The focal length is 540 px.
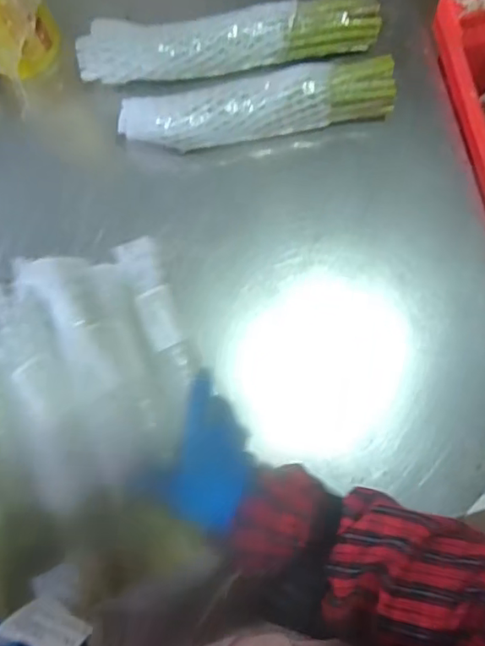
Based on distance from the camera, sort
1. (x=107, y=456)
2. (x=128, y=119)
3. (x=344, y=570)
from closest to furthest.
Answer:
(x=344, y=570)
(x=107, y=456)
(x=128, y=119)

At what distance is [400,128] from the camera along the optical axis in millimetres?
635

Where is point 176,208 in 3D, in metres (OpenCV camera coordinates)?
(-0.074, -0.127, 0.627)

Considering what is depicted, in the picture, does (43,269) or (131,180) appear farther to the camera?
(131,180)

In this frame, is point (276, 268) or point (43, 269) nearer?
point (43, 269)

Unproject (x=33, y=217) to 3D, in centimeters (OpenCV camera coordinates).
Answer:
(-23.0, -11.5, 62.2)

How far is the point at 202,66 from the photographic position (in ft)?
1.996

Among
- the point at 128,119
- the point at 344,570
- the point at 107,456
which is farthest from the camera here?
the point at 128,119

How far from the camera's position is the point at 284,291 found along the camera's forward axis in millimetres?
619

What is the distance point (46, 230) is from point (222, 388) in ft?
0.861

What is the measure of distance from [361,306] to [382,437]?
0.489 ft

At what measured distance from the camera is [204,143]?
0.599 m

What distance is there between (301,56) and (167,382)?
15.04 inches

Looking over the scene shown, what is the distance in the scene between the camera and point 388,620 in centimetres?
35.7

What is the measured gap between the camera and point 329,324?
0.619m

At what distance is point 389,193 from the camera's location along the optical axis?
2.035ft

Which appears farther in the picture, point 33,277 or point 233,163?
point 233,163

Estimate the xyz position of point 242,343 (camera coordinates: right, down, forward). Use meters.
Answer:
(0.000, 0.024, 0.609)

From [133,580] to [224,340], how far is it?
259 mm

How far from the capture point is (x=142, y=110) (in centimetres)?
58.0

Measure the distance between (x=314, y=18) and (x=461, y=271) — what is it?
0.311 meters

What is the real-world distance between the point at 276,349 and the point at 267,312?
0.043m

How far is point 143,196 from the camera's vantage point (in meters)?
0.631
